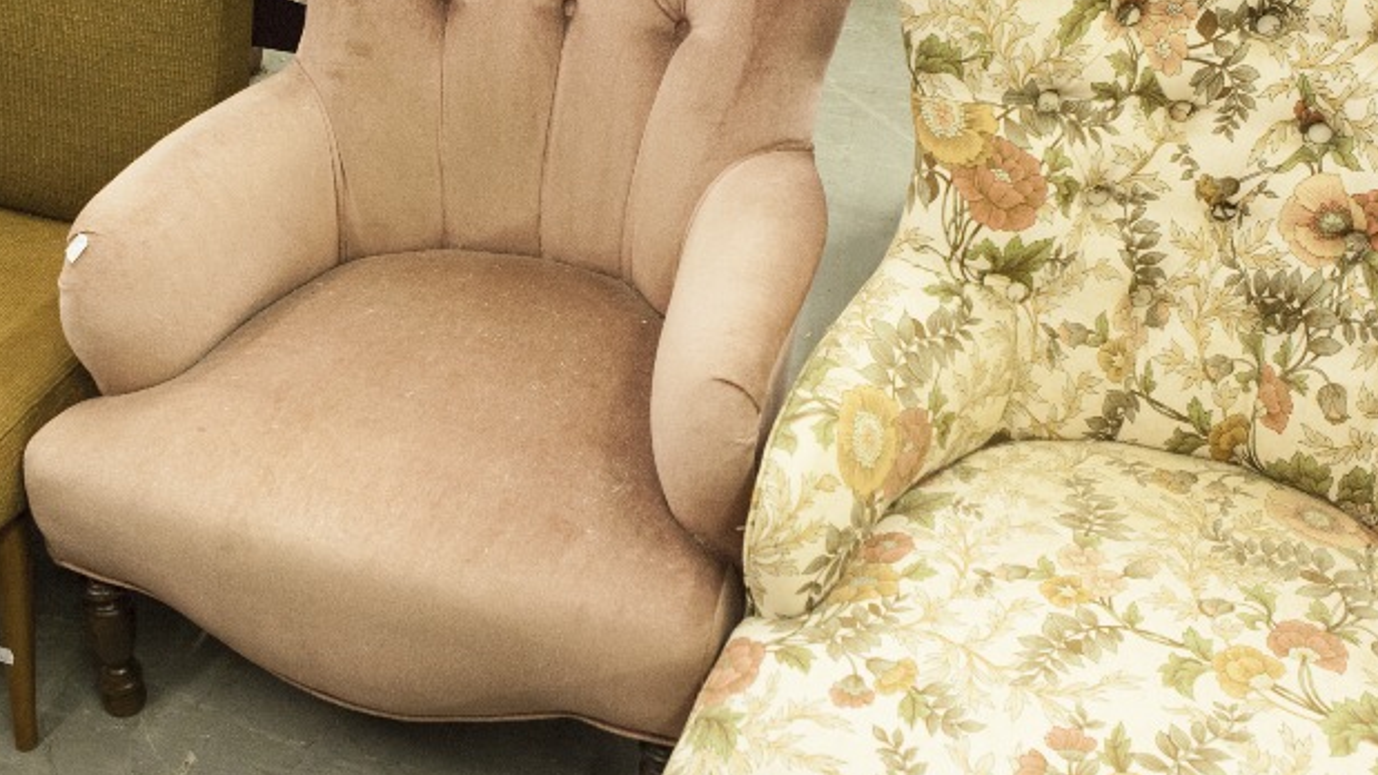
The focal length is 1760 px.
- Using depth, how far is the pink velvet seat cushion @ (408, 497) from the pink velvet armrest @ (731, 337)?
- About 29 cm.
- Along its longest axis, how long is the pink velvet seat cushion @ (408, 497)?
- About 56 cm.
